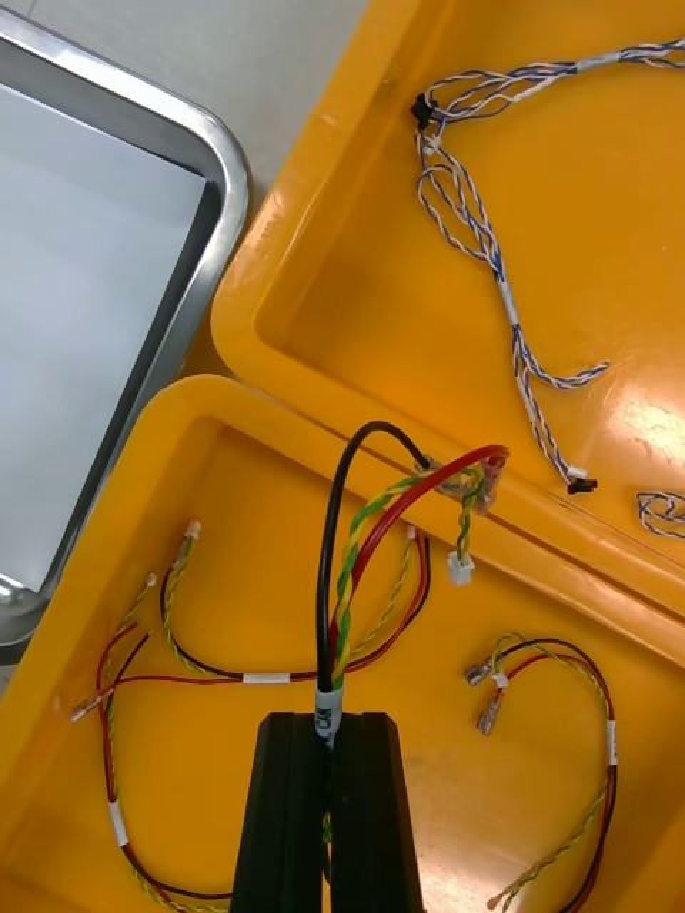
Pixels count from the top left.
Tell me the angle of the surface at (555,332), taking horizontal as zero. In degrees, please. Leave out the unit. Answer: 1
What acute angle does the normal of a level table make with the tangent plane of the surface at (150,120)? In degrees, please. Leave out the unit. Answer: 16
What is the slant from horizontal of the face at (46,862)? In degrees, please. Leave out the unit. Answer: 1
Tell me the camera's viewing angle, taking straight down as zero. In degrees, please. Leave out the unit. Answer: 6
